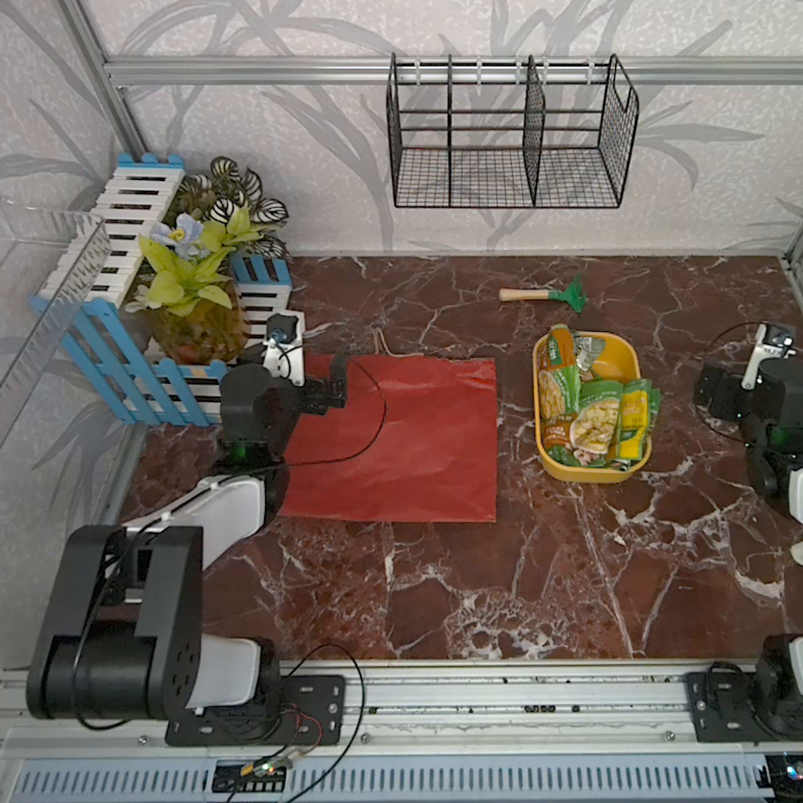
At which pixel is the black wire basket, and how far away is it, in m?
(463, 132), 1.063 m
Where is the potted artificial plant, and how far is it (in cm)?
(196, 294), 85.0 cm
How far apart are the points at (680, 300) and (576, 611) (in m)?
0.587
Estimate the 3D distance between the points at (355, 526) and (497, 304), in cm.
46.5
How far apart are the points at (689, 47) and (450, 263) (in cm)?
55.1
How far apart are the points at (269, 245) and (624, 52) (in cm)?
60.5
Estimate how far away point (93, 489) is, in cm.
97.0
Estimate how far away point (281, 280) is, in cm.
116.5
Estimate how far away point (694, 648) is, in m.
0.802
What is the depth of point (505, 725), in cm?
74.5
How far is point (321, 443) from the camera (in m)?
0.947
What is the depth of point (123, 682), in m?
0.424
